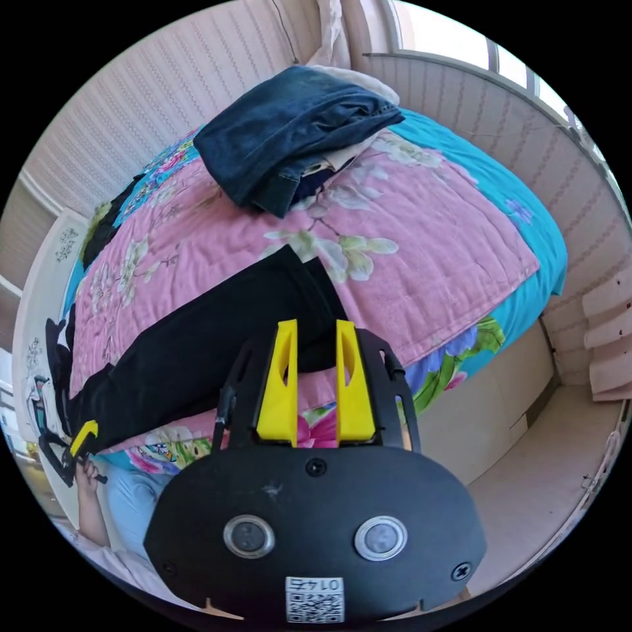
**Question:** Find the distance between pixel (210, 349) and the camera.
(a) 0.292 m
(b) 0.188 m
**Answer:** (b) 0.188 m

**Question:** How far away from the viewer does pixel (191, 411) sit?
(a) 0.181 m
(b) 0.094 m
(c) 0.049 m
(d) 0.025 m
**Answer:** (a) 0.181 m

**Question:** How far off is pixel (447, 226) from whoever took this picture?
(a) 0.186 m
(b) 0.794 m
(c) 0.090 m
(d) 0.384 m
**Answer:** (a) 0.186 m

**Question:** Seen from the camera, which is farther off, pixel (209, 227) or pixel (205, 328)?
(a) pixel (209, 227)
(b) pixel (205, 328)
**Answer:** (a) pixel (209, 227)

**Question:** How far does pixel (177, 189) lie from the point of view of this shot?
(a) 0.335 m
(b) 1.849 m
(c) 1.047 m
(d) 0.592 m
**Answer:** (a) 0.335 m

